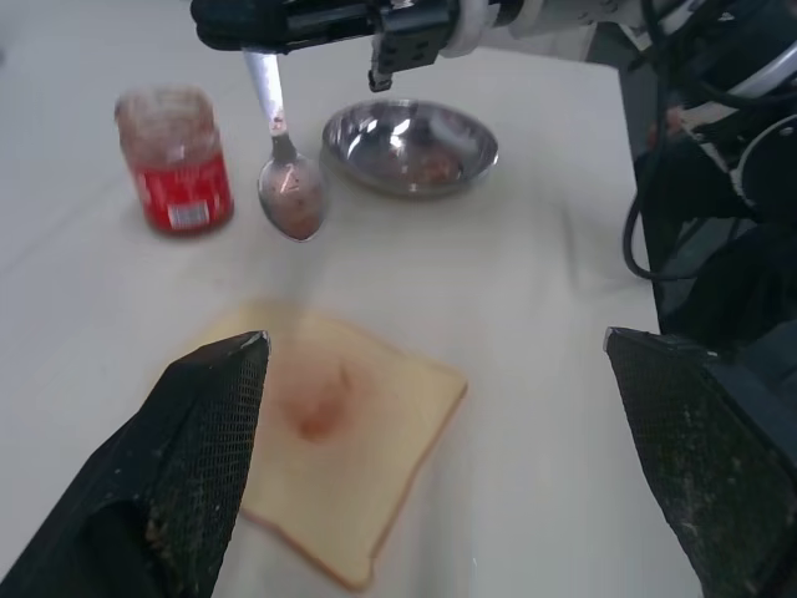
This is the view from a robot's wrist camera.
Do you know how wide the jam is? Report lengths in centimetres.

5.5 centimetres.

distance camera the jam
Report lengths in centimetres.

29.1 centimetres.

